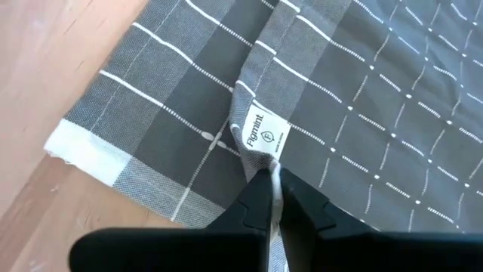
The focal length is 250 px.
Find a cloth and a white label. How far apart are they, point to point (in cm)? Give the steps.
Cloth: pixel (358, 70), depth ≈ 16.6 cm
White label: pixel (266, 128), depth ≈ 14.4 cm
Difference across the image ≈ 7.7 cm
Depth difference = 16.6 − 14.4 = 2.2 cm
Straight-line distance = √(difference across the image² + depth difference²) = √(7.7² + 2.2²) = 8.0 cm
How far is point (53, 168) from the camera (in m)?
0.118
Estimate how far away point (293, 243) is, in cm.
7.5
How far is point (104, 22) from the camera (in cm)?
13.2
